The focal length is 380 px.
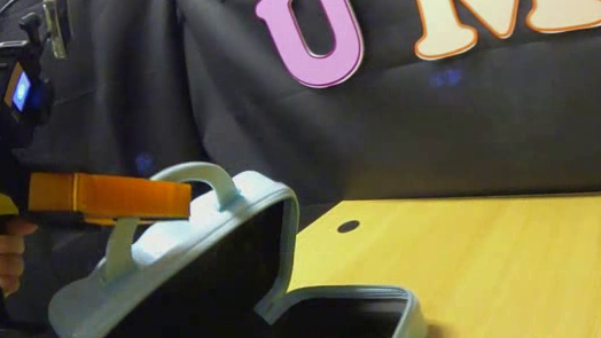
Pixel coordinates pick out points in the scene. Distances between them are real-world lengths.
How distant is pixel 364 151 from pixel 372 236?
23.9 centimetres

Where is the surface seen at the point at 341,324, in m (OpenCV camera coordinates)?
(0.047, 0.260, 0.503)

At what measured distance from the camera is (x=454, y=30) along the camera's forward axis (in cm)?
62.8

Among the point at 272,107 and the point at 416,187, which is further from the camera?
the point at 272,107

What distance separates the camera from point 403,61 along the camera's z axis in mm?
725

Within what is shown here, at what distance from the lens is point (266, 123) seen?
1061 mm

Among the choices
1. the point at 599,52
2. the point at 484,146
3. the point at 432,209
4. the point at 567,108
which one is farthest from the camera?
the point at 432,209

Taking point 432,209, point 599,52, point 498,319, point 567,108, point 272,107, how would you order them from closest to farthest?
point 498,319
point 599,52
point 567,108
point 432,209
point 272,107

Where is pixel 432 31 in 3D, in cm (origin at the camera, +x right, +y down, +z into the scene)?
(24.2, -31.9, 65.8)

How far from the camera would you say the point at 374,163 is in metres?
0.88

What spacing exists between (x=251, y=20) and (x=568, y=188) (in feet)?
3.04

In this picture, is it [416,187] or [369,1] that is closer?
[369,1]

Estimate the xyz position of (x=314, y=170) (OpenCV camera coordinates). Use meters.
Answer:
(0.040, 0.004, 1.026)

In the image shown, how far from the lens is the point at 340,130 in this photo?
0.91 m

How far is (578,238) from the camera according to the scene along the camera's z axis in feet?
1.51

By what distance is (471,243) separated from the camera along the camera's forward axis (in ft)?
1.95

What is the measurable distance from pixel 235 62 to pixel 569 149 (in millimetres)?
907

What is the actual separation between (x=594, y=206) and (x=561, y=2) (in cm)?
45.1

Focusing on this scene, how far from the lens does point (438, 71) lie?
68.3cm

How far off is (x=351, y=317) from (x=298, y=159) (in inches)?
24.70

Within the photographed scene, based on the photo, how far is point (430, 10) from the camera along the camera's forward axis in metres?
0.65

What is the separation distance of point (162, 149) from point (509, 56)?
99.0 centimetres
